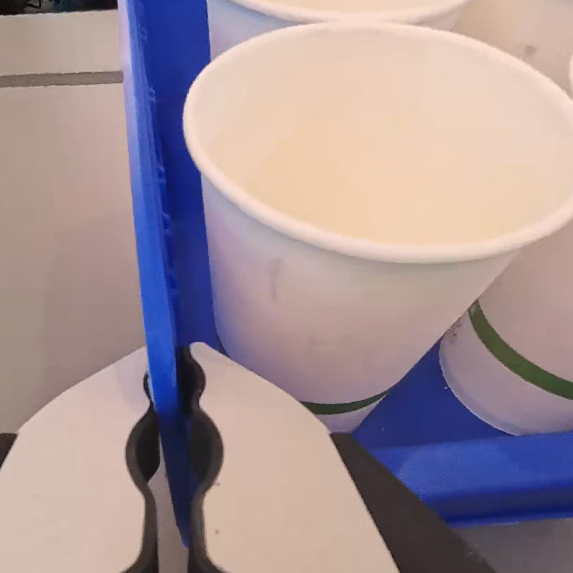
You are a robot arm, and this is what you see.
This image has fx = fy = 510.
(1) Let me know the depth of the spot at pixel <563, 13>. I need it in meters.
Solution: Looks like 0.197 m.
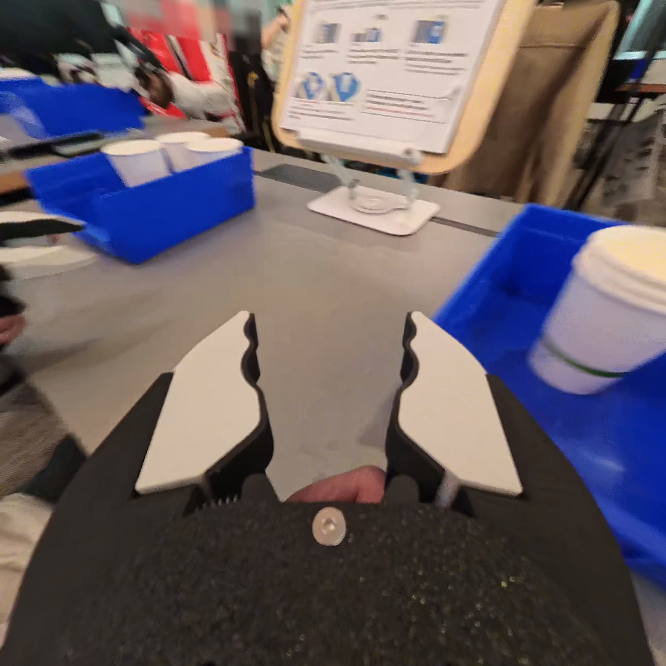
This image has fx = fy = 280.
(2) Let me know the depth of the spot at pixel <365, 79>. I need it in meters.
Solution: Looks like 0.398 m.
